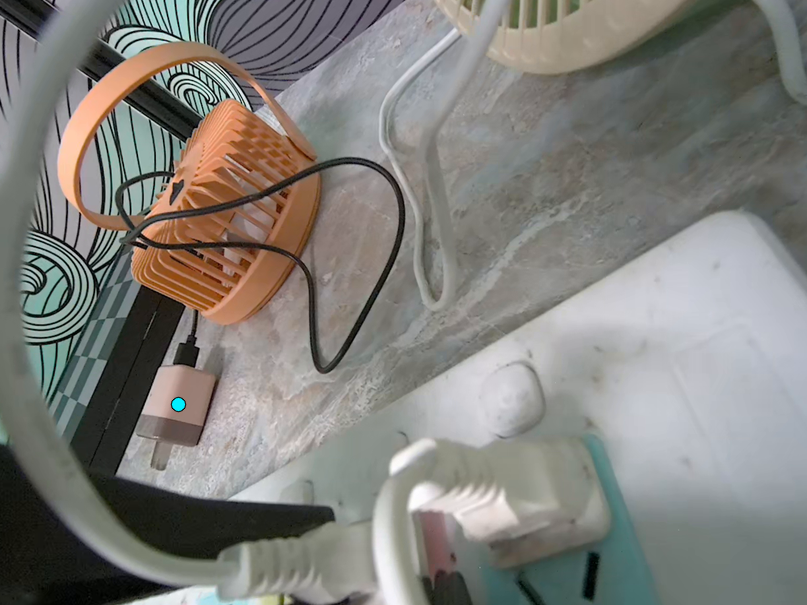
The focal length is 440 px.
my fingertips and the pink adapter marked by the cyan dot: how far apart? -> 25.6 cm
